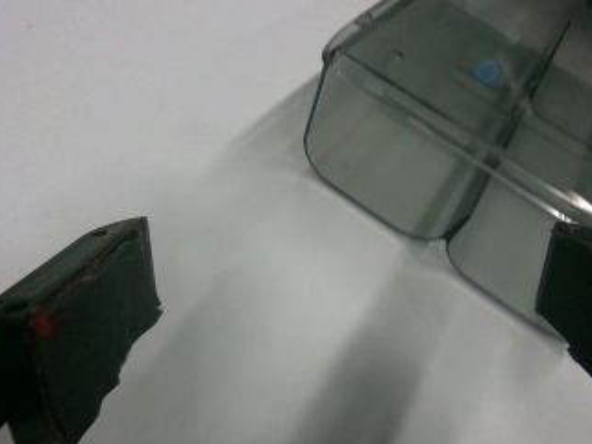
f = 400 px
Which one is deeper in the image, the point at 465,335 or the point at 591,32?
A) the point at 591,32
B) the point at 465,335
A
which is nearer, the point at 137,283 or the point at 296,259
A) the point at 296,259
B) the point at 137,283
B
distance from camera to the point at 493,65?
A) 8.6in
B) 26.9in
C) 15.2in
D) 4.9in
A
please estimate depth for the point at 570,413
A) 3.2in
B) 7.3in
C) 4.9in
C
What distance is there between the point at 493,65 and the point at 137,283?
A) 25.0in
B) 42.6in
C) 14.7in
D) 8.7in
D
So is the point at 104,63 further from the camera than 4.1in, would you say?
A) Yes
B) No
A
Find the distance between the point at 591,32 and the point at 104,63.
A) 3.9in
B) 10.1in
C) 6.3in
B
